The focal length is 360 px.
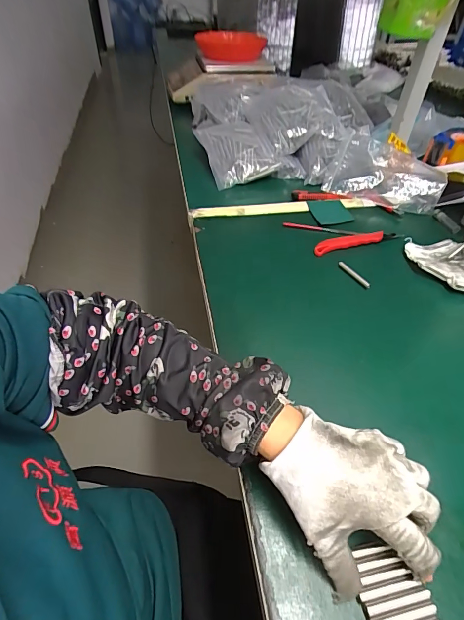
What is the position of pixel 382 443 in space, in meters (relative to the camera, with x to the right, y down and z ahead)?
(0.119, 0.105, 0.283)

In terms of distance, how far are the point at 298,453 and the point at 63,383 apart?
182 millimetres

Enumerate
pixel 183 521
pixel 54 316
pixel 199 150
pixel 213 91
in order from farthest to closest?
1. pixel 213 91
2. pixel 199 150
3. pixel 183 521
4. pixel 54 316

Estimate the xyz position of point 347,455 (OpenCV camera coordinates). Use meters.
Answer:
(0.085, 0.108, 0.266)

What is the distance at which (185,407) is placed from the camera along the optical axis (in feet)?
0.957

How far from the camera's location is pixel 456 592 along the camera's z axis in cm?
25.6

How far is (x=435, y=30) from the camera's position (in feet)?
2.005

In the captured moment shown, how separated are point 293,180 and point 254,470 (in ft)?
1.987

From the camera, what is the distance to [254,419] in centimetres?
27.3

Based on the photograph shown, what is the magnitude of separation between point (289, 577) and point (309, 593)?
16mm

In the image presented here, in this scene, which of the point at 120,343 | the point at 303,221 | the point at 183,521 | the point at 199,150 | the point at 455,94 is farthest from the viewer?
the point at 455,94

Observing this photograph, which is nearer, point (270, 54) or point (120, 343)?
point (120, 343)

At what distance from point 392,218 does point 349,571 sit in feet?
1.839

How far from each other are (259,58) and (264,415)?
1228 millimetres

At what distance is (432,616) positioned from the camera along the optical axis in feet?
0.798

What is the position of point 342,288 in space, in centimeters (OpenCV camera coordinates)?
(18.1, -3.5, 58.9)

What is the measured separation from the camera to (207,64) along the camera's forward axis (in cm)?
116.7

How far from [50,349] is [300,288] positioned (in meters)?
0.458

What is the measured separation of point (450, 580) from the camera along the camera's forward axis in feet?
0.857

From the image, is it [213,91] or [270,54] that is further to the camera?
[270,54]

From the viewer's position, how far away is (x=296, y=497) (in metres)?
0.257

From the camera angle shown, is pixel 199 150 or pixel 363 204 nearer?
pixel 363 204

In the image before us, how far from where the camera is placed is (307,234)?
23.94 inches
